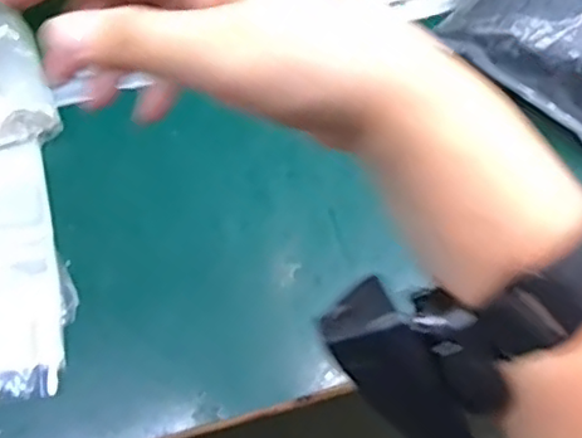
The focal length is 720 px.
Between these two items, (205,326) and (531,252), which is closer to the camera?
(531,252)

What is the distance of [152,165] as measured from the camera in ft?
1.987

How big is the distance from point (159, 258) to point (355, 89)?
383 millimetres

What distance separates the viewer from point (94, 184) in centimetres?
59.7

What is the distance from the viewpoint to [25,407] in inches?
20.46

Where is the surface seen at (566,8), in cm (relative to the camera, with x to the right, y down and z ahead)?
(21.9, -16.9, 59.9)

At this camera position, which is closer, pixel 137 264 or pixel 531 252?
pixel 531 252

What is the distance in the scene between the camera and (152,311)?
0.566 m

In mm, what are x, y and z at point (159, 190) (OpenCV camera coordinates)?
(-111, -24, 598)

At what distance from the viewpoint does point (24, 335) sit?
0.537 meters

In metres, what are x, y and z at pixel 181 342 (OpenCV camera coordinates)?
(-0.086, 0.097, 0.566)

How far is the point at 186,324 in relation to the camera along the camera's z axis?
57.0 centimetres

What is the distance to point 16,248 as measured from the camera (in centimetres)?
56.7

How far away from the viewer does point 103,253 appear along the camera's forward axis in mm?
573

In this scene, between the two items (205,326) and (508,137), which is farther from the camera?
(205,326)

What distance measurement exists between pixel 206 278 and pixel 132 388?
10.2 cm

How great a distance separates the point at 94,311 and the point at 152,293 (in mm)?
47

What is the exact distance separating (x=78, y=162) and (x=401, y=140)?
16.92 inches

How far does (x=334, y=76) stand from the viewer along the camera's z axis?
0.729ft

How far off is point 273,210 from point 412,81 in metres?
0.381

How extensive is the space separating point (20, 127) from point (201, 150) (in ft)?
0.504
